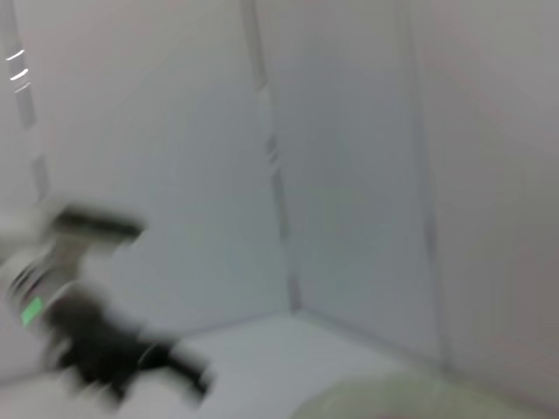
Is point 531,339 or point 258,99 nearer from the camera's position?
point 531,339

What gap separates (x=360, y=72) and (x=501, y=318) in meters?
0.368

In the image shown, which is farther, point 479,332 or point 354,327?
point 354,327

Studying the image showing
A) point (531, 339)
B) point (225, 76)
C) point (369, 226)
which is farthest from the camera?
point (225, 76)

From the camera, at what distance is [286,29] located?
88.4cm

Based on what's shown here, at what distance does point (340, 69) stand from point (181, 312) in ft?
1.673

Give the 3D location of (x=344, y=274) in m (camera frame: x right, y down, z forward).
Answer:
(0.097, 0.104, 0.864)

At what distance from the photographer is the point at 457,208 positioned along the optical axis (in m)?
0.620

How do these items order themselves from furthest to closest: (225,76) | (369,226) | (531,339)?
1. (225,76)
2. (369,226)
3. (531,339)

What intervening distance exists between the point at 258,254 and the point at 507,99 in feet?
1.951

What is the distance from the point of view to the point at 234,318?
1.011 m

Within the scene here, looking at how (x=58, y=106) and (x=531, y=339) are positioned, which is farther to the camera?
(x=58, y=106)

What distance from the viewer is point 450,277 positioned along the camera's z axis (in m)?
0.651

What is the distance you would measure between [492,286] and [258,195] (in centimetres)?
51.7

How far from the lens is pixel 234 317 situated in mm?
1011

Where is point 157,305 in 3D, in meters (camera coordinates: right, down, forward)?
(-0.226, 0.167, 0.941)

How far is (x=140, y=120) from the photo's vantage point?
0.899m

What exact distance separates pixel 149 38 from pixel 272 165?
1.022 feet

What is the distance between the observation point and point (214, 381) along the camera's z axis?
2.563 ft

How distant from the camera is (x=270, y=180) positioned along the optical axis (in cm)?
102.4

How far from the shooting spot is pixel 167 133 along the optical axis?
0.922 meters

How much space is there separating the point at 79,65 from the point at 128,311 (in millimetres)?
414

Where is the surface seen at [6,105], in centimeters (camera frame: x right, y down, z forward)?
(-42.0, -16.0, 80.5)
